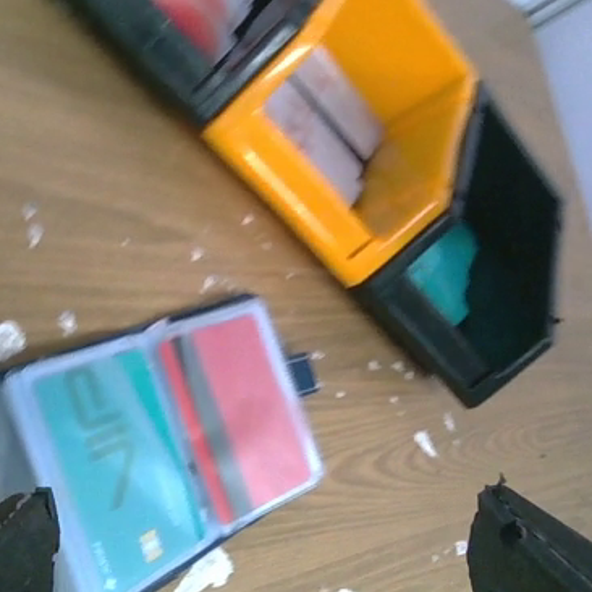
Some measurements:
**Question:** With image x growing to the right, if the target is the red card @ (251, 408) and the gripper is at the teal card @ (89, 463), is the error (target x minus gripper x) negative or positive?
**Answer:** Positive

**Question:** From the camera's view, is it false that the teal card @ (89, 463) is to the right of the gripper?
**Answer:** Yes

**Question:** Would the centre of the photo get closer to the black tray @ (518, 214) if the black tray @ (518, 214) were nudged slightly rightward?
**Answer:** No

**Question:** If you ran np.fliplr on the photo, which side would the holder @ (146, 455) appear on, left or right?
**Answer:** Right

